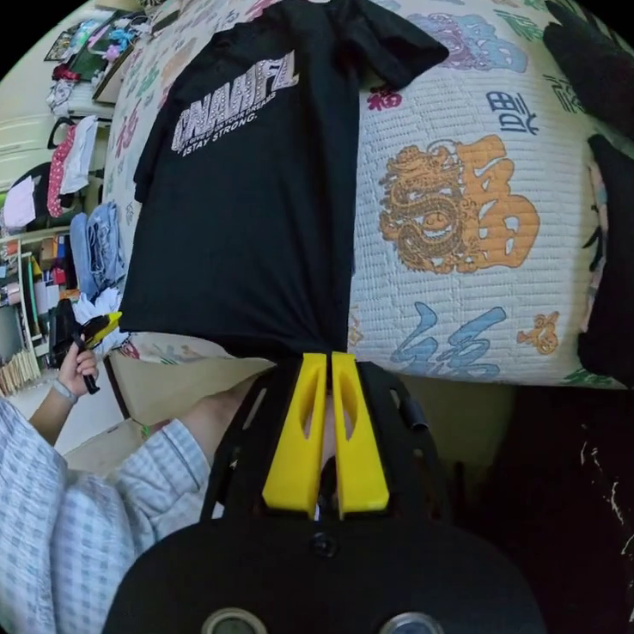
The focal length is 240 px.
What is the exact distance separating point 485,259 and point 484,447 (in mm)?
807

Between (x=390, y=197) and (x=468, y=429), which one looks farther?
(x=468, y=429)

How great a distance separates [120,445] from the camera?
186.6cm

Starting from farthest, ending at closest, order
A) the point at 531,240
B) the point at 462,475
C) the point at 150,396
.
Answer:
the point at 150,396
the point at 462,475
the point at 531,240

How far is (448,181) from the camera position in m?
0.238

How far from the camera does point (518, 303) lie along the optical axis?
8.81 inches

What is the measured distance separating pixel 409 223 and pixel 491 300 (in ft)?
0.433

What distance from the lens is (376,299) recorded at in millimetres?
301

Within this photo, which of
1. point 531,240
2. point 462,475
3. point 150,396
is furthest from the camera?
point 150,396

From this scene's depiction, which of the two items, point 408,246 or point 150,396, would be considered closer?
point 408,246

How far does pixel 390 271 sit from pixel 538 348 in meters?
0.216

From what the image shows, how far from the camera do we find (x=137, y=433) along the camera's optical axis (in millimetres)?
2117

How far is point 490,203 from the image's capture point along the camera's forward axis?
0.721ft

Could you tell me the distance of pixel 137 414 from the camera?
7.683 ft

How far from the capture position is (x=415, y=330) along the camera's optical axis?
0.287 metres

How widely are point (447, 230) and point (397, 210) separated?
64mm

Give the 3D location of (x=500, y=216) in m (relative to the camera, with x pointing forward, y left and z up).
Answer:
(0.218, -0.204, 0.125)

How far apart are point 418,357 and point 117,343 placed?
85.5cm

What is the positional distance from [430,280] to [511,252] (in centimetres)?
10.5

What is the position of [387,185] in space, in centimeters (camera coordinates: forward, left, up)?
(27.2, -8.4, 16.4)

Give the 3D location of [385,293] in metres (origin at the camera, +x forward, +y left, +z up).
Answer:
(0.296, -0.084, 0.031)

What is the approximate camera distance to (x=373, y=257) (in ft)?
0.973
